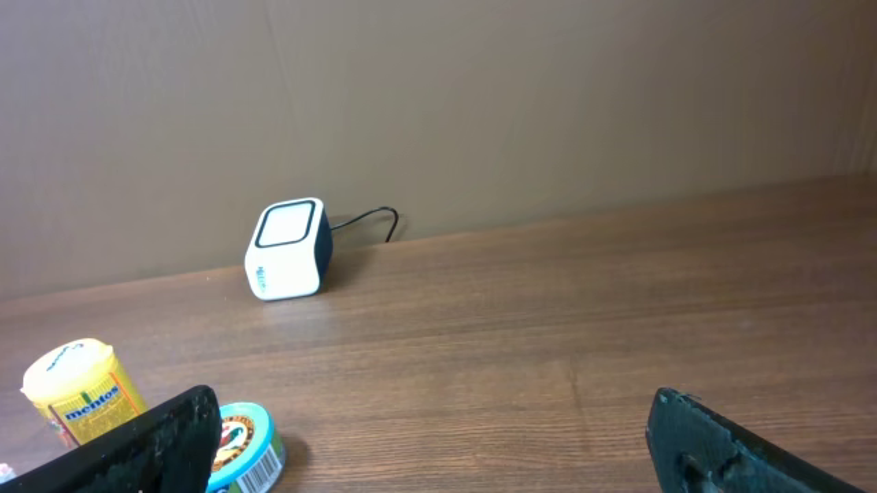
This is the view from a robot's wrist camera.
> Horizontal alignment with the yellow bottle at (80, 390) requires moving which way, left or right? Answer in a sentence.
To center on the yellow bottle at (80, 390), the arm must translate left.
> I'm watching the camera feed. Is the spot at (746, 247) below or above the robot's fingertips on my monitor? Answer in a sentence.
The spot at (746, 247) appears above the robot's fingertips in the picture.
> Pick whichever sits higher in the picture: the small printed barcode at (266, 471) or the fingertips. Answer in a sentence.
The fingertips are higher in the picture.
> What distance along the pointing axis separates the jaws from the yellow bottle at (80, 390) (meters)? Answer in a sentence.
Looking down the gripper's axis, the fingertips are behind the yellow bottle at (80, 390) by 0.170 m.
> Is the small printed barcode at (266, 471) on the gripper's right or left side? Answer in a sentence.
From the hand's current position, the small printed barcode at (266, 471) is to the left.
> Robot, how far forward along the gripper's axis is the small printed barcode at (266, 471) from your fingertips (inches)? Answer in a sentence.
The gripper's remaining advance to be level with the small printed barcode at (266, 471) is 5.3 in.
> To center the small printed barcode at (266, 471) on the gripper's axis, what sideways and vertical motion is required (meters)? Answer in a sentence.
The sideways and vertical offset from the gripper's axis to the small printed barcode at (266, 471) is 0.114 m to the left and 0.190 m down.
